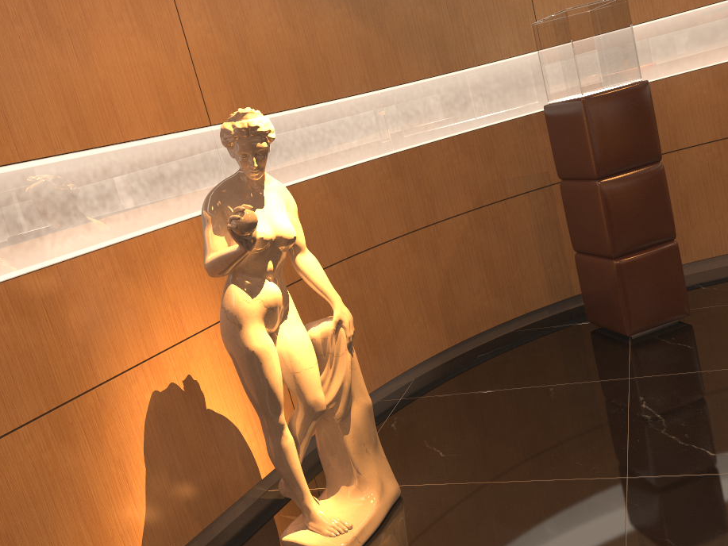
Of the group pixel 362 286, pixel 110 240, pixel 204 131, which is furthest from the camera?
pixel 362 286

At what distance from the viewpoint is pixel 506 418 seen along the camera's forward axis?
3.74 meters

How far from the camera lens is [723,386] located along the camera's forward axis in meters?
3.48

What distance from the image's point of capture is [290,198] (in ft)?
9.58

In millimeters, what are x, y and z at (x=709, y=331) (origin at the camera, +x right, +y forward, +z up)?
(2026, 4169, -342)

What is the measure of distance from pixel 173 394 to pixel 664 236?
299 centimetres

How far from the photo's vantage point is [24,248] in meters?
2.62

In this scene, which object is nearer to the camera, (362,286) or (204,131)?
(204,131)

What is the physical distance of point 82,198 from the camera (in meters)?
2.85

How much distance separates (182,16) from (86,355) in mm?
1710

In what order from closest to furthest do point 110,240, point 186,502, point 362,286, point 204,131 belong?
point 110,240 < point 186,502 < point 204,131 < point 362,286

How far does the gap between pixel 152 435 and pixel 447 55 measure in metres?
3.02

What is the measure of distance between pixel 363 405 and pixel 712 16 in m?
3.77

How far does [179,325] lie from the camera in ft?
10.5

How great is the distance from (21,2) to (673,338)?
3.78m

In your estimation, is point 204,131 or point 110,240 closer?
point 110,240

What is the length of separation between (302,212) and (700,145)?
117 inches

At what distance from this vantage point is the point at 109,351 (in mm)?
2872

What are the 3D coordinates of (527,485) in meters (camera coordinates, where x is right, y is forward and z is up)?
(0.71, 3.07, -0.92)

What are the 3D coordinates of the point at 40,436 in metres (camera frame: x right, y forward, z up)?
(-1.20, 2.60, -0.60)

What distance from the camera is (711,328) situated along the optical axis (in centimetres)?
419

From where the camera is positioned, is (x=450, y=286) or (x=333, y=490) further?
(x=450, y=286)

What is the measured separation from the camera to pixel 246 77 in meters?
3.71
